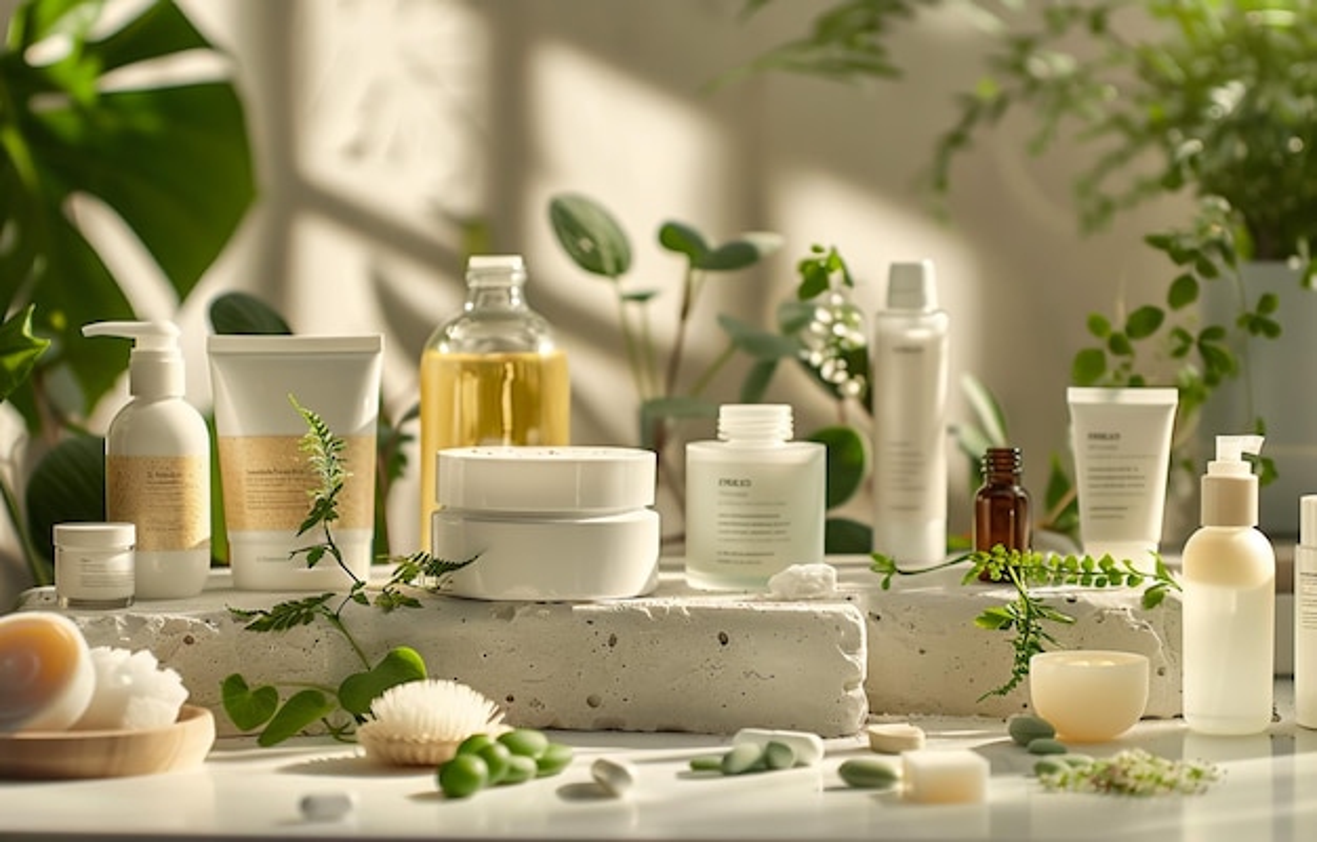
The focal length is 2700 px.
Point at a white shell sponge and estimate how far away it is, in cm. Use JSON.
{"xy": [426, 723], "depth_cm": 108.6}
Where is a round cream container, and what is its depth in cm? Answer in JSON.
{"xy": [548, 523], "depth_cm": 114.0}
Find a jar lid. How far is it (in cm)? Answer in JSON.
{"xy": [545, 478], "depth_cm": 113.6}
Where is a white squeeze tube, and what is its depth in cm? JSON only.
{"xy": [909, 419], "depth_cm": 127.3}
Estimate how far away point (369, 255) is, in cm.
150.4
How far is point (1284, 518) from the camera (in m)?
1.382
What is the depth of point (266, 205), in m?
1.490
